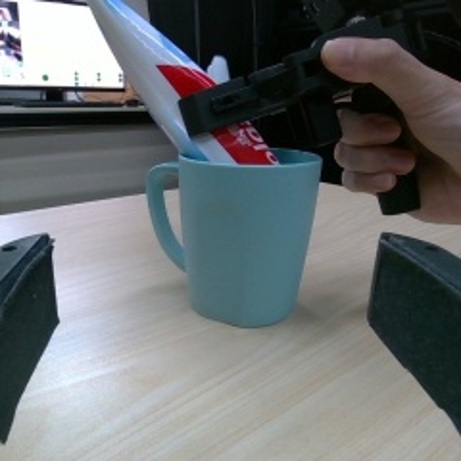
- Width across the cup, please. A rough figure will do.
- Around 0.10 m across.
